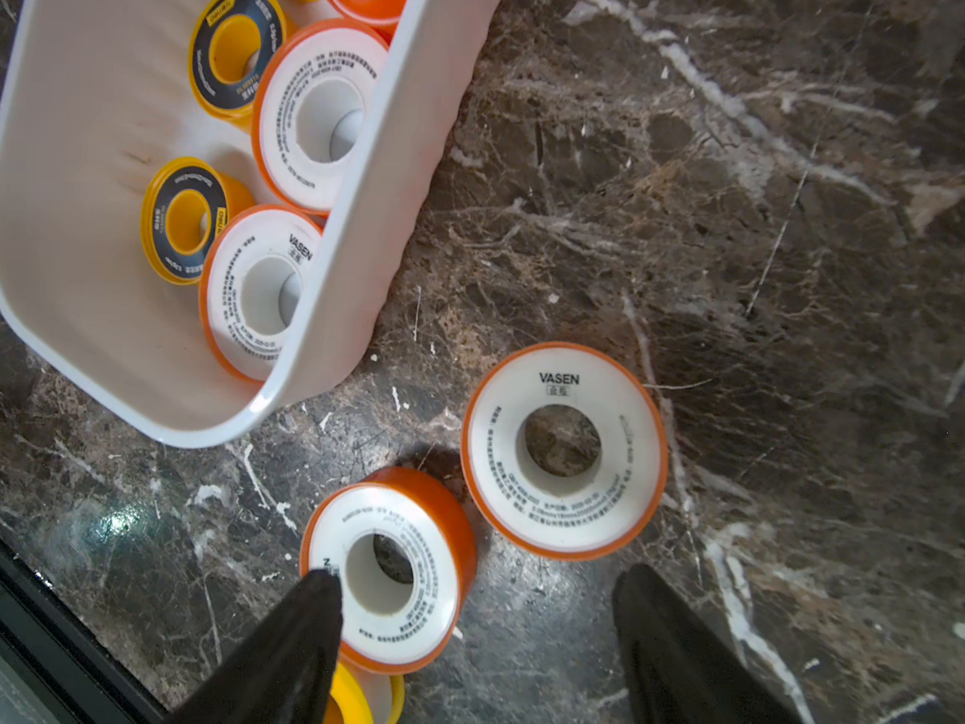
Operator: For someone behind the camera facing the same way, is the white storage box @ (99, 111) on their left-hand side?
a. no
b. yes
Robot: b
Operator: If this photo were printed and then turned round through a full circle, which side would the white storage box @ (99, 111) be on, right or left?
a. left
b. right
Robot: a
